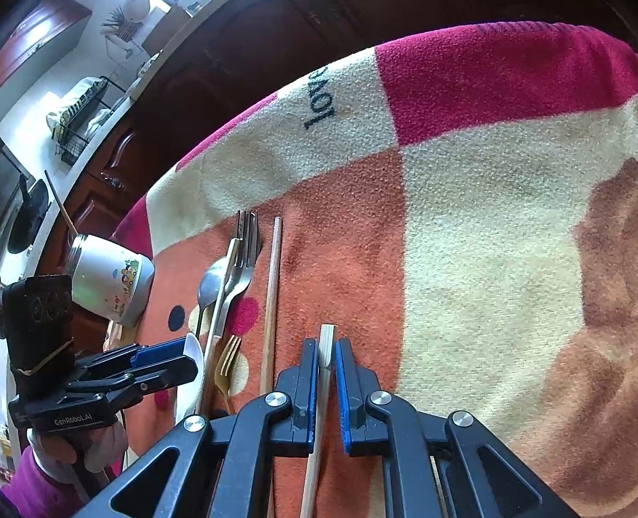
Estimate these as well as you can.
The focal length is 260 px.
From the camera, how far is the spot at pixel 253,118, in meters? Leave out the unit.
0.198
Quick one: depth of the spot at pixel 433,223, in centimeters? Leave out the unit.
12.7
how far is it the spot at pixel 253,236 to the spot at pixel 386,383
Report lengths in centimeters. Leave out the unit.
13.9
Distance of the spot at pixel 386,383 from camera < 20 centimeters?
yep
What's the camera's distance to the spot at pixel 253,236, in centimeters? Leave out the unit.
19.4
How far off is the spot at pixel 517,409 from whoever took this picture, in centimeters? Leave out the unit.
6.8
